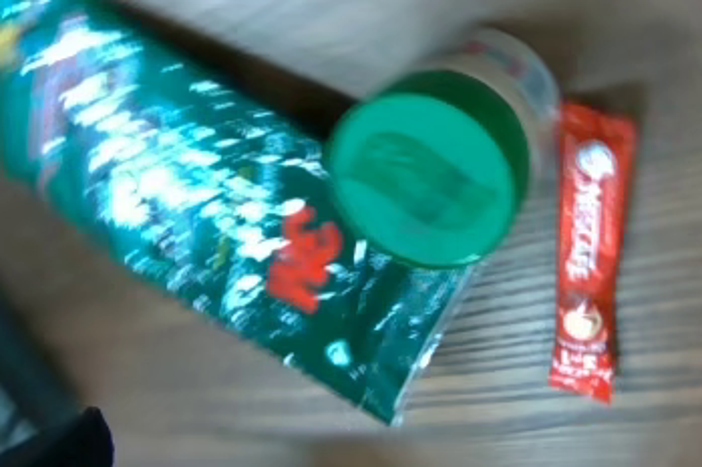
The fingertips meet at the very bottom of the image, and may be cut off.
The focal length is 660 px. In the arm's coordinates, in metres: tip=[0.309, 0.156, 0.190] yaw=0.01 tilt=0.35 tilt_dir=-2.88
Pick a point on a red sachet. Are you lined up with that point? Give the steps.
Red sachet: at (598, 135)
Spot straight below the gripper: (597, 60)
Gap right in the image ≈ 0.005 m
Gap up in the image ≈ -0.028 m
Image right, in the arm's axes = (cos(yaw), sin(yaw)) = (cos(0.01), sin(0.01)) = (1.000, 0.010)
Image up, in the arm's axes = (-sin(yaw), cos(yaw)) = (-0.010, 1.000)
Move = gap right × image right + gap up × image up = 0.005 × (1.000, 0.010) + (-0.028) × (-0.010, 1.000) = (0.005, -0.028) m
New position = tip + move = (0.309, 0.156) + (0.005, -0.028) = (0.314, 0.128) m
Length of the move = √(0.005² + (-0.028)²) = 0.028 m
Lined up (within 0.02 m)? 0.028 ≥ 0.02, so no
